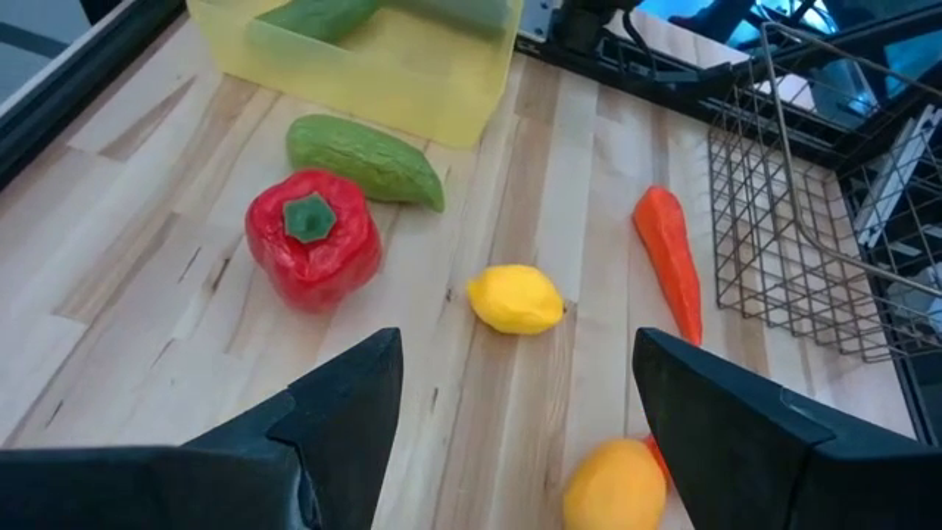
**Tell me whether the jaws would still fall short of the green cucumber at pixel 334,145 once pushed 10 centimeters along their axis. Yes or no?**
yes

**Looking down the gripper's axis, how far ahead of the tips is the lemon at pixel 515,299? In cm, please.**
20.1 centimeters

**How far forward along the tool axis does the red pepper at pixel 312,234 sit relative to the gripper's fingertips? In cm, please.**
16.5 centimeters

**In the left-right direction, how far is the red pepper at pixel 312,234 from the fingers? In cm, please.**
10.4 centimeters left

**What's the lateral misalignment of the green cucumber at pixel 334,145 relative to the jaws? In cm, please.**
11.4 centimeters left

